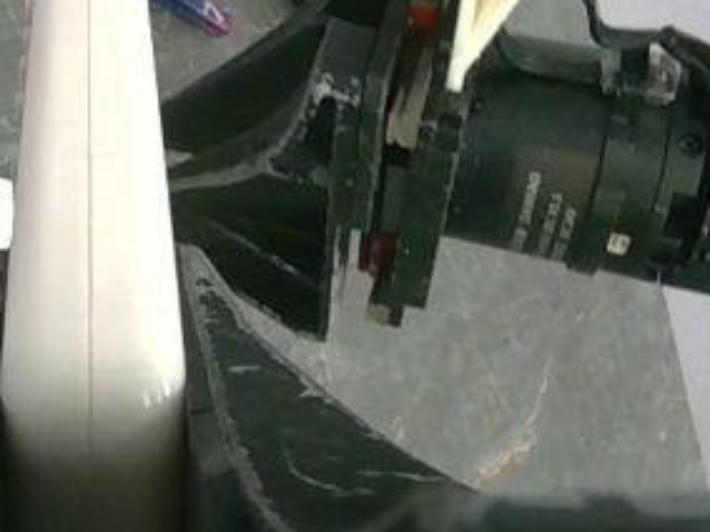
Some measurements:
> Along the viewing direction, how far away is the spot at pixel x=58, y=219, in cm? Round it. Don't use digits.
Eleven centimetres.
> Along the viewing direction, how far away is the spot at pixel x=229, y=485, in cm? Round it. Don't use digits.
Eight centimetres.
> Along the viewing direction, how far away is the spot at pixel x=189, y=505, in cm? Round it. Don't use digits.
Ten centimetres.
> Along the viewing direction, how far away is the spot at pixel x=638, y=269, in cm? Round it. Don't use digits.
Twenty-nine centimetres.
> Along the viewing direction, how far away is the spot at pixel x=395, y=38, in cm? Round it. Don't use digits.
Twenty-five centimetres.
> Along the viewing direction, how far away is the spot at pixel x=452, y=121, in cm? Round it. Don't use digits.
Twenty-five centimetres.
> Distance between the spot at pixel x=189, y=505 and the spot at pixel x=395, y=38 please
(in cm) Round it. Don't use digits.
Seventeen centimetres.
> Depth of the spot at pixel x=693, y=387 from the viewer, in cm? Round it. Don't use digits.
Eighty-two centimetres.
